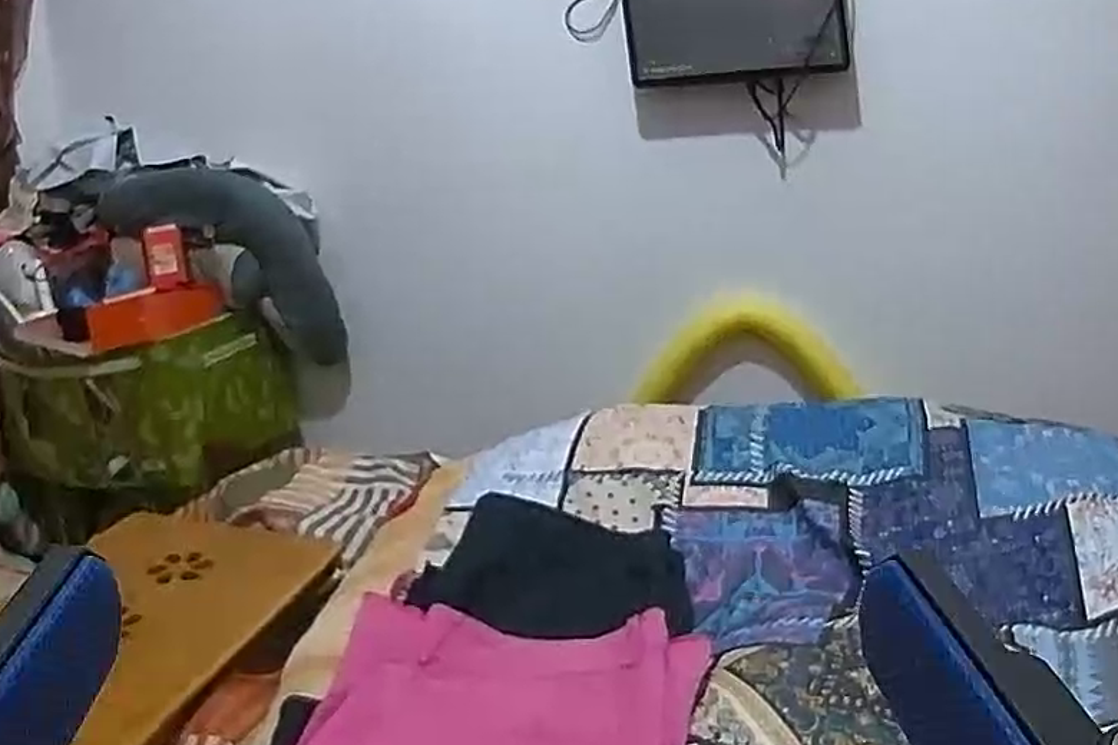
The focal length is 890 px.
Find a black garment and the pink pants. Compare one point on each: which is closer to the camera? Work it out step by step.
Black garment: pixel (564, 563), depth ≈ 68.0 cm
Pink pants: pixel (513, 707), depth ≈ 51.9 cm
Compare the depths: 51.9 < 68.0
Closer: pink pants
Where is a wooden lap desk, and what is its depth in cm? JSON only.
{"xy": [191, 628], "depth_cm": 82.3}
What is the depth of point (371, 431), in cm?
198.9
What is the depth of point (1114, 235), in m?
1.322
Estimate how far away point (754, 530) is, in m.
0.803
